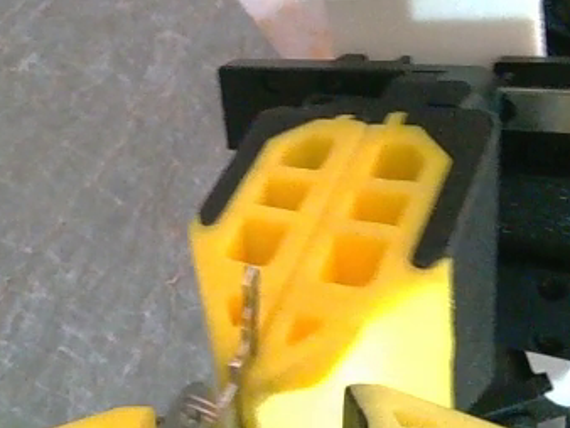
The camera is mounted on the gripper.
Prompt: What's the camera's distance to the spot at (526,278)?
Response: 15.5 centimetres

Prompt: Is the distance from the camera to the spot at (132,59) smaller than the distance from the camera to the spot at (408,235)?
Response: no

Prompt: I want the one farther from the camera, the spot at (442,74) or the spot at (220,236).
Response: the spot at (442,74)

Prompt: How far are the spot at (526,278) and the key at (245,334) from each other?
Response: 8.0 centimetres

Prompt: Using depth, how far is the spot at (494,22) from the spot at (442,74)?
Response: 2.1 centimetres

